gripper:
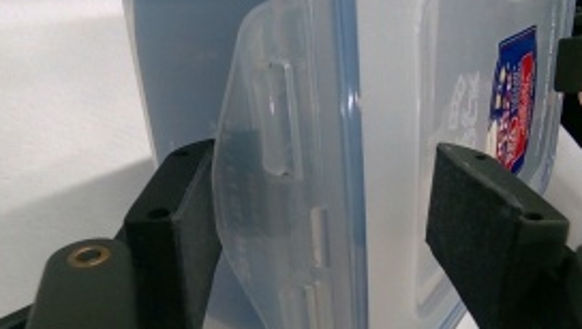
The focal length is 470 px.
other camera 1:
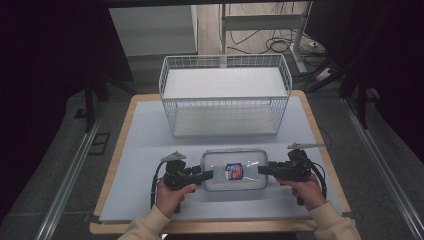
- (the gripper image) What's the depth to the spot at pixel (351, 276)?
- About 9.9 centimeters
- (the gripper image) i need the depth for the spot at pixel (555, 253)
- About 7.5 centimeters
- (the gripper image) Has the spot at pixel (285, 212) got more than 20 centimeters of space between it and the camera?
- No
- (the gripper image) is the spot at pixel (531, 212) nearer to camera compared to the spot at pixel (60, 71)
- Yes
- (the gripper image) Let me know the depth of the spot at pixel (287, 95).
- About 9.4 centimeters
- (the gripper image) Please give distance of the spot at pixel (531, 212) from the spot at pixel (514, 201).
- About 0.4 centimeters
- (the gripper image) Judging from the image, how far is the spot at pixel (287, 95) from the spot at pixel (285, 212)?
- About 2.5 centimeters
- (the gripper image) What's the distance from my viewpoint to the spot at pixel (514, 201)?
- About 7.9 centimeters
